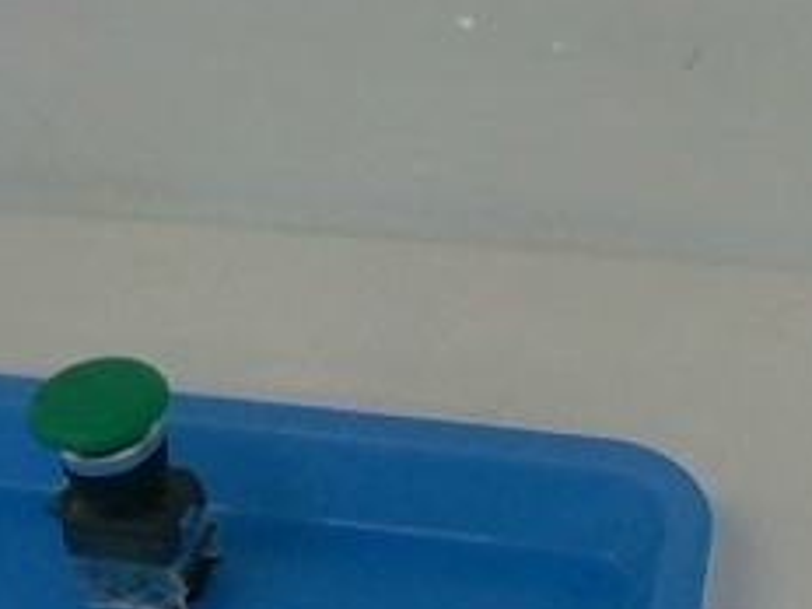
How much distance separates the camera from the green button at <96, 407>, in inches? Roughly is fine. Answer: About 15 inches from the camera.
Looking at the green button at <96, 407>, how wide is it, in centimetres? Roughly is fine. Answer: About 4 centimetres across.
